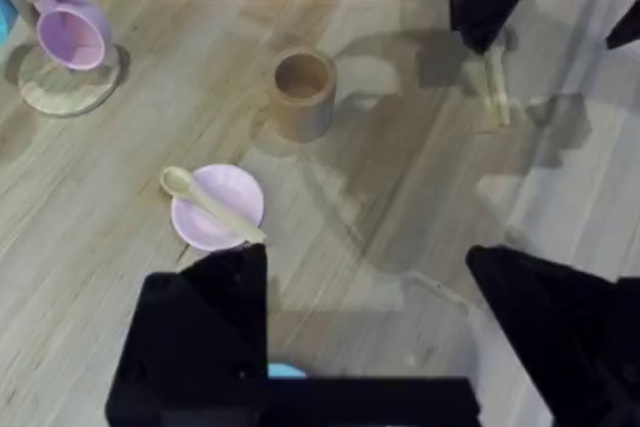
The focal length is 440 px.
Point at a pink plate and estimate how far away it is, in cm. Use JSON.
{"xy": [229, 183], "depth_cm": 38.6}
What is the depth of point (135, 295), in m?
0.36
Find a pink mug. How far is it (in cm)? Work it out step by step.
Location: (73, 24)
Opposite edges: (38, 35), (110, 35)
Size in pixels = 110 - 38 = 72 px
True size ~ 5.9 cm
Depth = focal length * true size / size in pixels = 440 * 5.9 / 72 = 36.1 cm
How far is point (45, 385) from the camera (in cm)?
34.5
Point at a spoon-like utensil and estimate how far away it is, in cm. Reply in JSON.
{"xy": [178, 182], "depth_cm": 38.2}
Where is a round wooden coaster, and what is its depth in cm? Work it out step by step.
Location: (62, 91)
Opposite edges: (18, 81), (118, 81)
Size in pixels = 118 - 18 = 100 px
True size ~ 9.9 cm
Depth = focal length * true size / size in pixels = 440 * 9.9 / 100 = 43.6 cm
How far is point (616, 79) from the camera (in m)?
0.41
